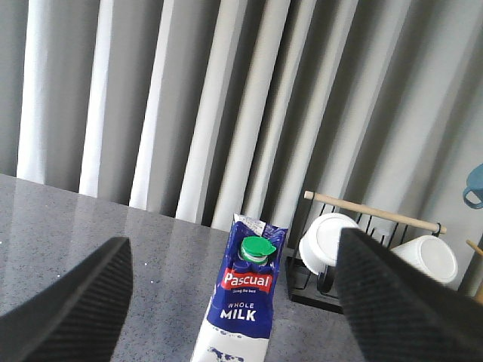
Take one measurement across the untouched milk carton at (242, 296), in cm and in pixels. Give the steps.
Actual span ≈ 6.0 cm
Endpoints: (214, 288), (272, 305)
Span in the image = √((272 - 214)² + (305 - 288)²) = 60 px
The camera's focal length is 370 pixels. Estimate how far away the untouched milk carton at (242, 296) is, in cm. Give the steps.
Distance from the camera = focal length × actual span / span in the image = 370 × 6.0 / 60 = 37.0 cm
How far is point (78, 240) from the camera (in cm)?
66.2
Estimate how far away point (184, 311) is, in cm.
55.3
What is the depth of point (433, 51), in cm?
68.2
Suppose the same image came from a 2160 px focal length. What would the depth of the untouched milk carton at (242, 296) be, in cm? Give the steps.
Distance from the camera = focal length × actual span / span in the image = 2160 × 6.0 / 60 = 216.0 cm
